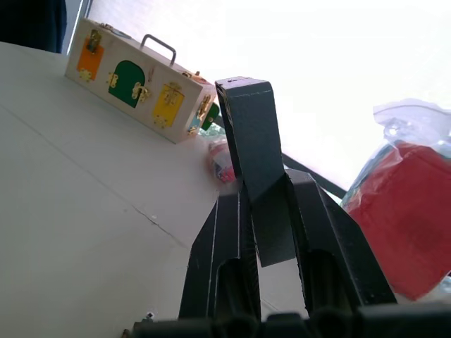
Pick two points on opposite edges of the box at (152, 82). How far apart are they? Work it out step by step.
Physical span ≈ 31.5 cm
Edges: (75, 35), (206, 115)
Apparent span = √((206 - 75)² + (115 - 35)²) = 153 px
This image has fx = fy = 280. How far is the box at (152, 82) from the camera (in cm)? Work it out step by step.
Distance = focal length × physical span / apparent span = 280 × 31.5 / 153 = 57.6 cm
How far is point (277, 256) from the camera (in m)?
0.102
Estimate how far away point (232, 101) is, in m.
0.087
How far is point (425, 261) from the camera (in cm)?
43.3
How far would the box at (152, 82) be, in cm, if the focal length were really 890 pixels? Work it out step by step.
Distance = focal length × physical span / apparent span = 890 × 31.5 / 153 = 183.2 cm
